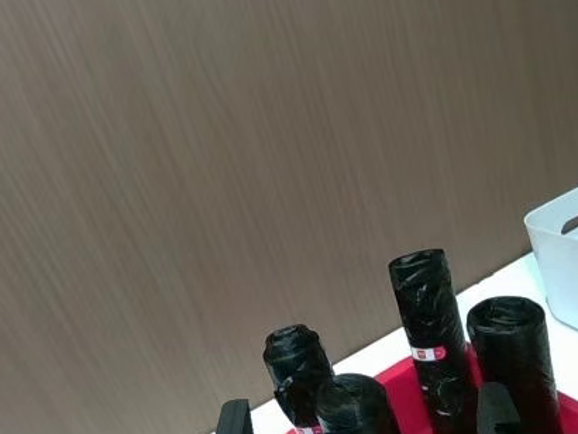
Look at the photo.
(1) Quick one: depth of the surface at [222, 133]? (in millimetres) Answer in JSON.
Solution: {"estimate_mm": 543}
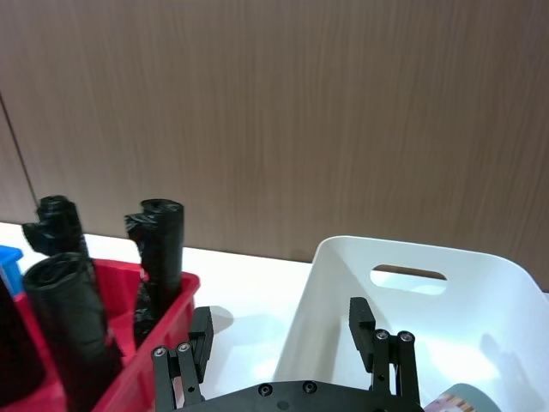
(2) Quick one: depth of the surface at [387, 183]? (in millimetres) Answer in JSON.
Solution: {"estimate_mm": 451}
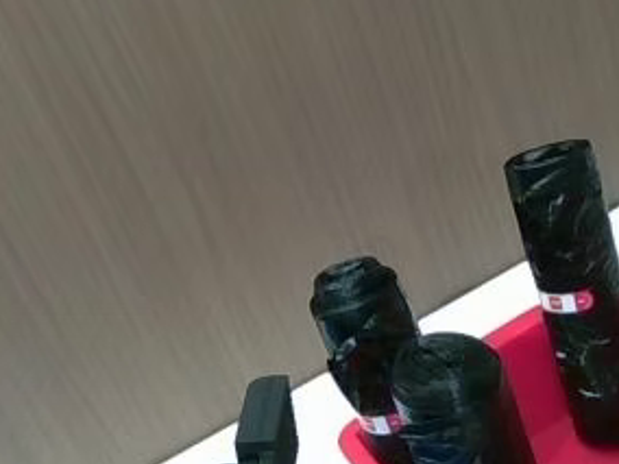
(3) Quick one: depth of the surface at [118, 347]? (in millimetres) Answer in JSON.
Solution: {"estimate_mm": 580}
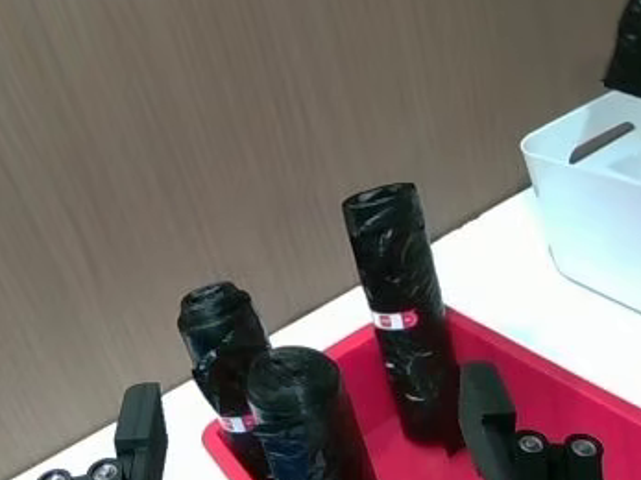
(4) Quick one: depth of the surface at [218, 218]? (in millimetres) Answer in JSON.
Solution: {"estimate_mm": 593}
